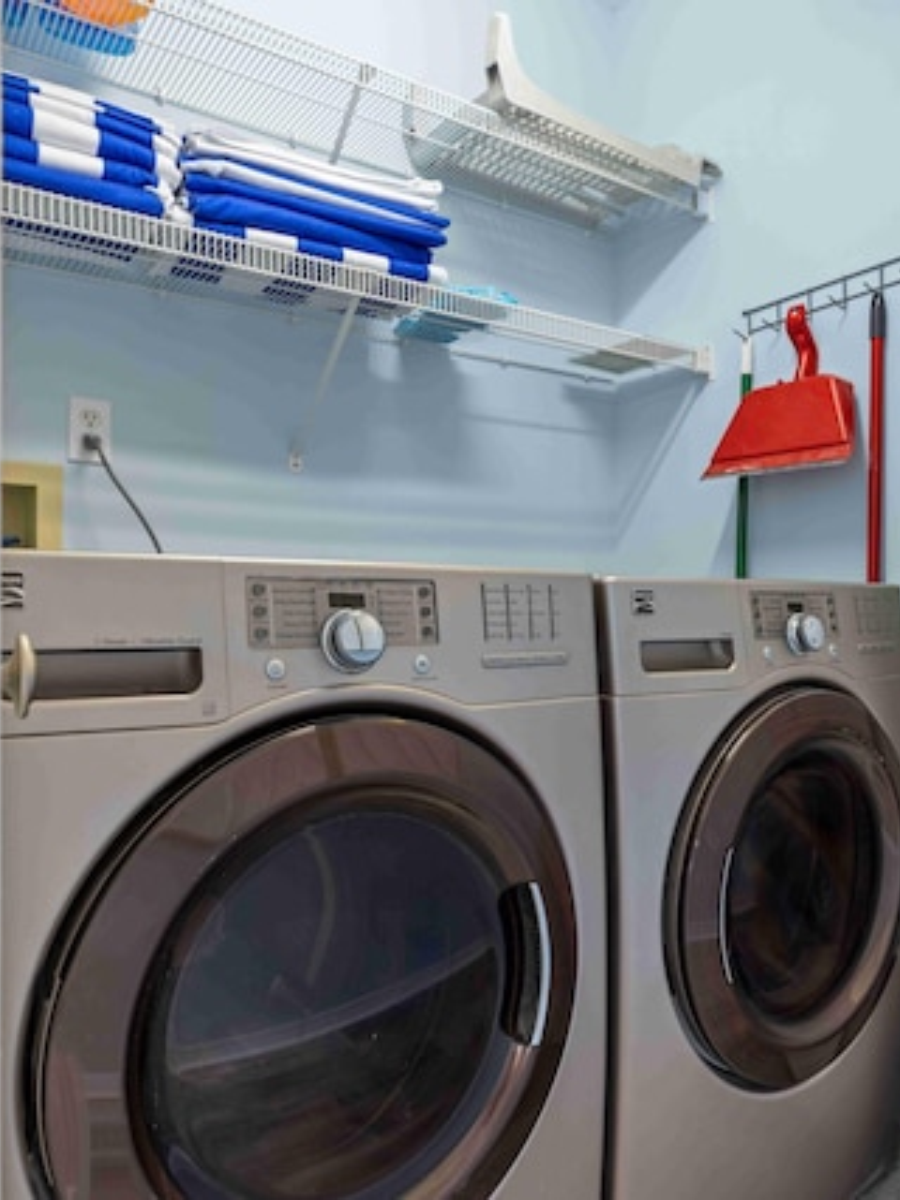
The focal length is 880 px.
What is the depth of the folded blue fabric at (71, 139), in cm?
130.6
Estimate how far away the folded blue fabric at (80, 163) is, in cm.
128.7
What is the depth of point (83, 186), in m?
1.299
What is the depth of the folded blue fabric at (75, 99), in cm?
131.0
